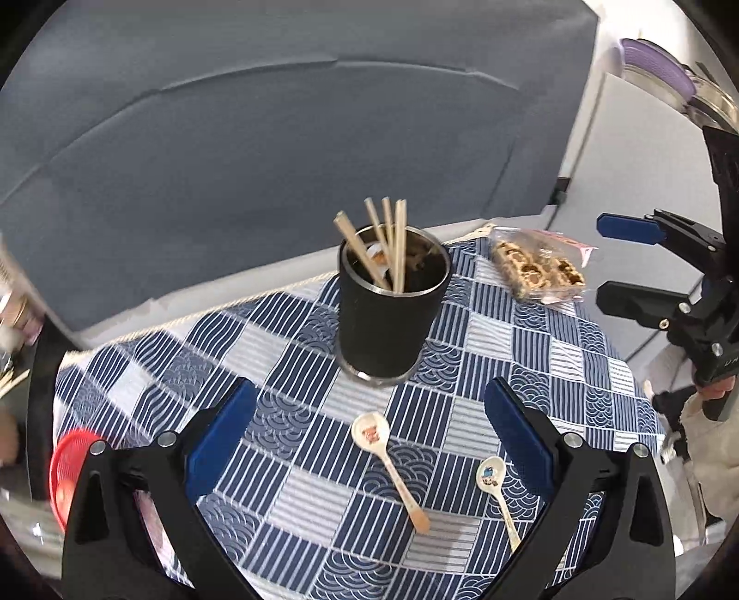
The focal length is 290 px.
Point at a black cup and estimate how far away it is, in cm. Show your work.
Location: (383, 327)
Edge pixels: (339, 306), (439, 307)
Size in the image = √((439 - 339)² + (307 - 306)²) = 100 px
True size ≈ 9.4 cm
Depth = focal length × true size / size in the image = 290 × 9.4 / 100 = 27.3 cm
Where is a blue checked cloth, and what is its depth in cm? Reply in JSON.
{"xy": [309, 515], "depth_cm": 22.9}
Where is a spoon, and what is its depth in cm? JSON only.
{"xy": [370, 428], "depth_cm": 29.8}
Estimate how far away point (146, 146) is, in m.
0.220
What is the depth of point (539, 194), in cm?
59.1
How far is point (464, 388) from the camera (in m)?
0.340
